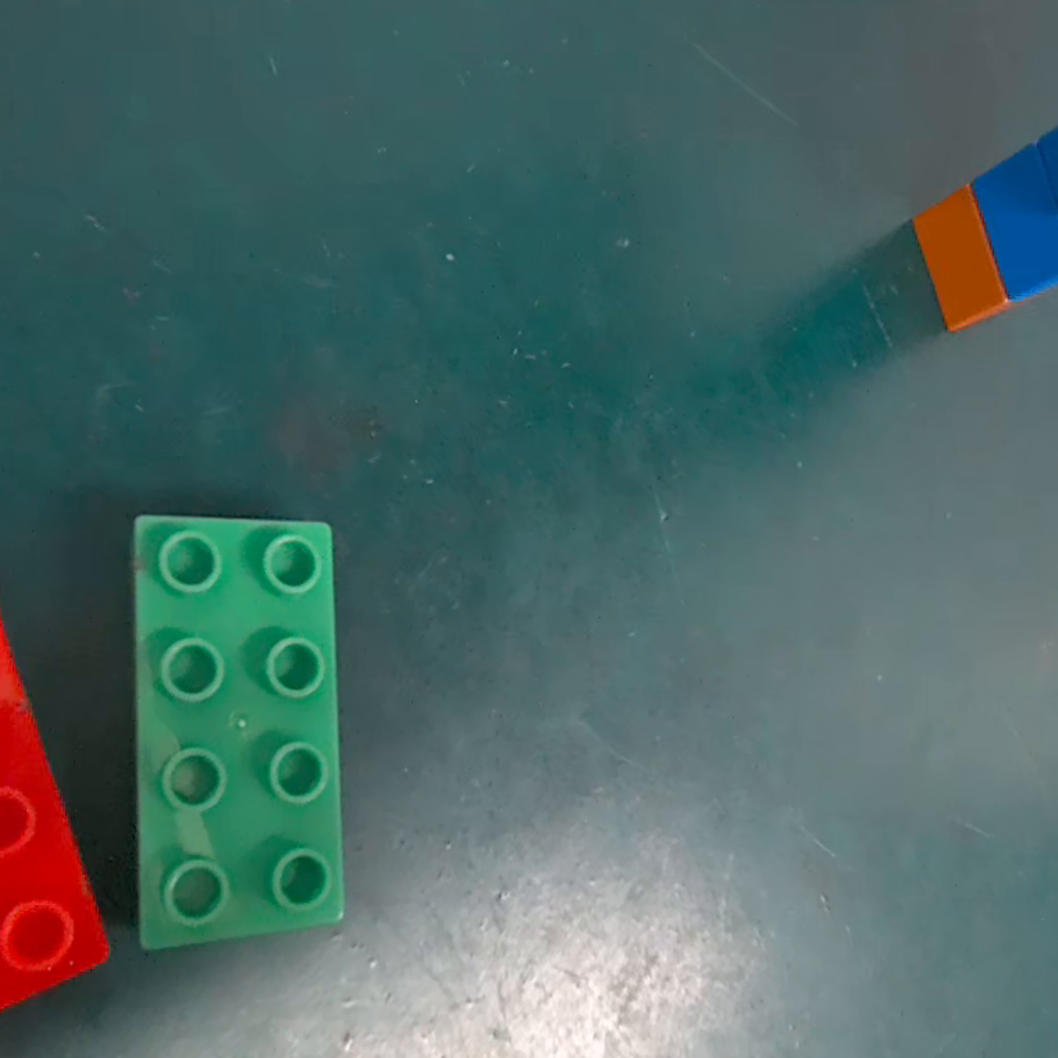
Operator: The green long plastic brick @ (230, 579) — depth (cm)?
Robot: 15.1 cm
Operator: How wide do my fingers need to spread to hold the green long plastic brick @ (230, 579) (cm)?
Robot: 3.0 cm
